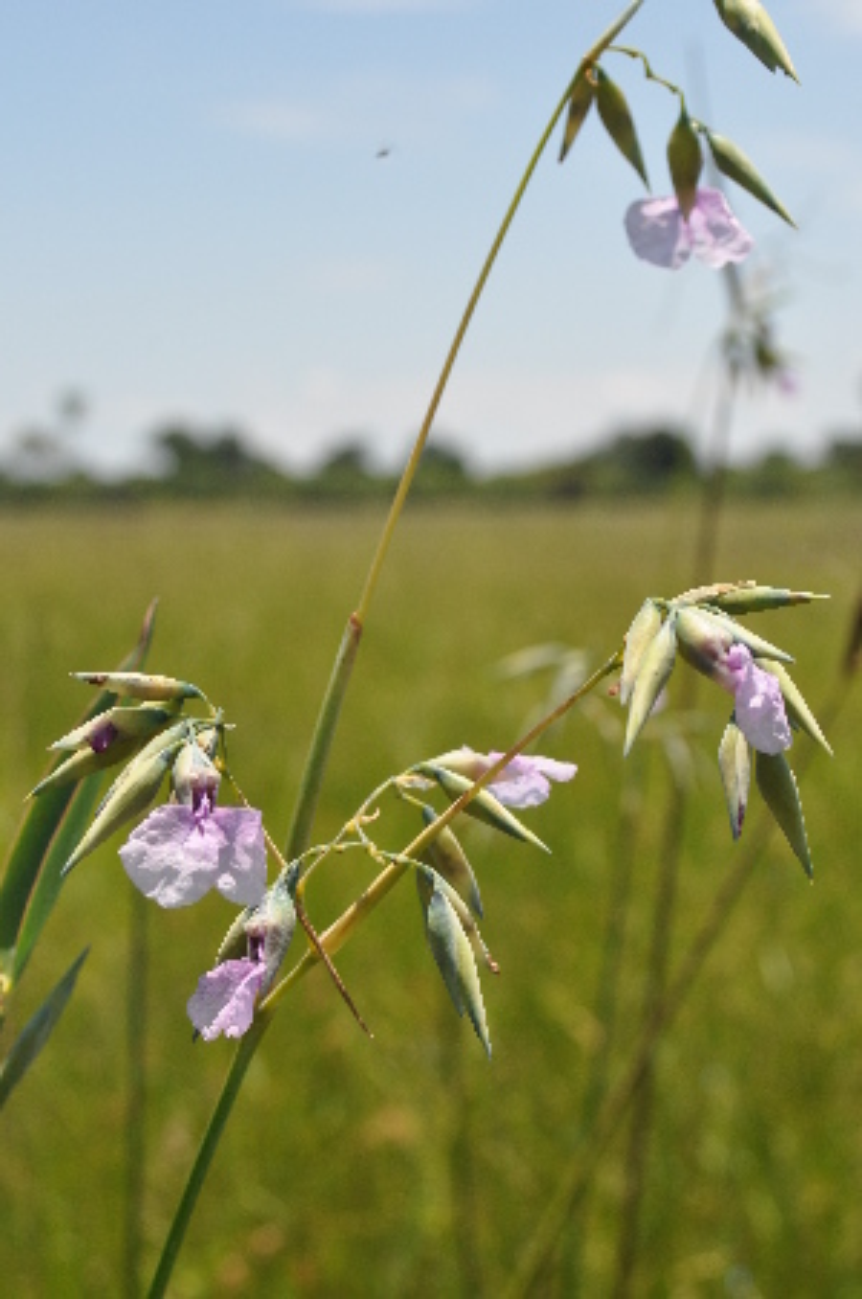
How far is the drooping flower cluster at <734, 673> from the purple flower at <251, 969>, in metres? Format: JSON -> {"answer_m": 0.060}
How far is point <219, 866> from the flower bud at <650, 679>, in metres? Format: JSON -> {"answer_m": 0.049}
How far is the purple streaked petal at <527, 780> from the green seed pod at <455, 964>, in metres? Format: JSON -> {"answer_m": 0.025}
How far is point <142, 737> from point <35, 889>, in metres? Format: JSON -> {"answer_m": 0.047}
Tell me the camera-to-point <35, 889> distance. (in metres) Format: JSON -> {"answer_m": 0.278}
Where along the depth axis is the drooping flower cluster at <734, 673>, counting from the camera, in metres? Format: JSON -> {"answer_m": 0.228}
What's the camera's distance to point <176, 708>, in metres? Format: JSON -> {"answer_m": 0.241}
